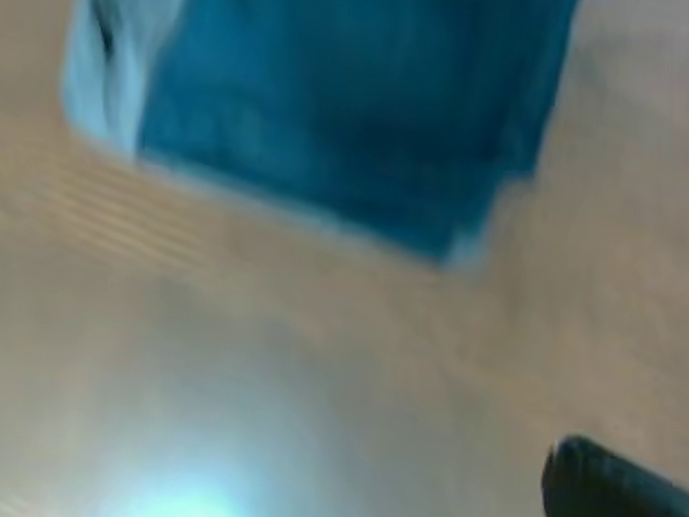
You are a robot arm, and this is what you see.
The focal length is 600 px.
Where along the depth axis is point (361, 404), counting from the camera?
Roughly 400 millimeters.
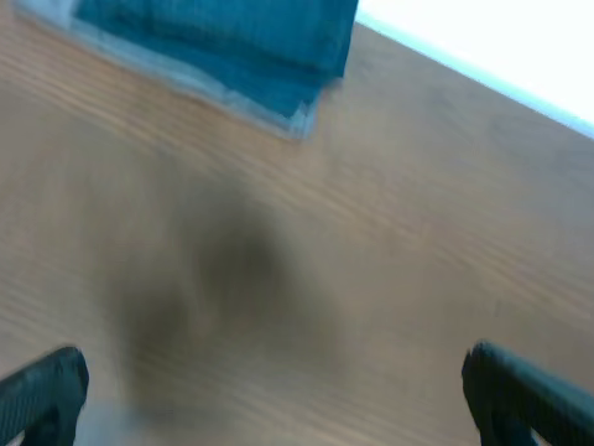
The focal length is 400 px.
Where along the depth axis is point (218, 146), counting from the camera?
Roughly 366 millimeters.
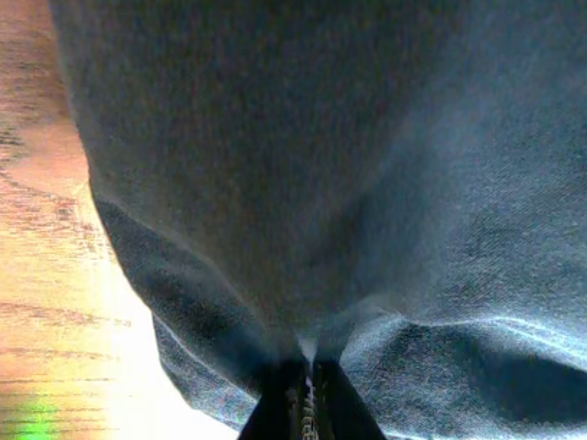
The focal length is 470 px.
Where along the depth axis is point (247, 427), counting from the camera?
Roughly 68 millimeters.
